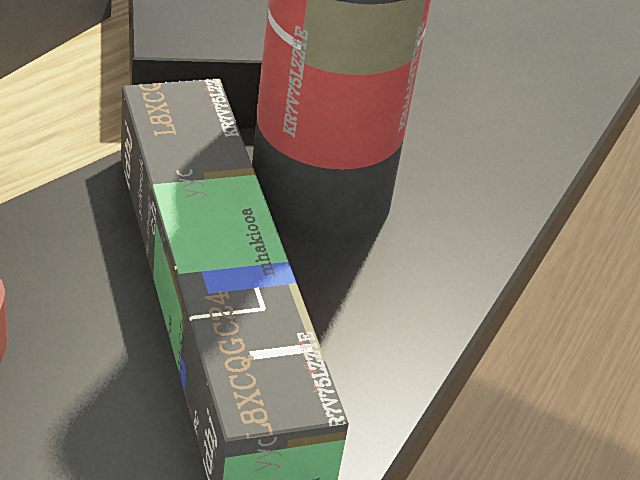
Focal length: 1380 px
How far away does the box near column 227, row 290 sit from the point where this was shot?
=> 479mm.
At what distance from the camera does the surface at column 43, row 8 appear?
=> 617mm.
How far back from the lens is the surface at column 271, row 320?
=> 470mm.
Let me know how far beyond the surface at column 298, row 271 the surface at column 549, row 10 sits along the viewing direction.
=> 165mm.
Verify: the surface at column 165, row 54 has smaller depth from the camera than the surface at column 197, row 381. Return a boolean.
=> False
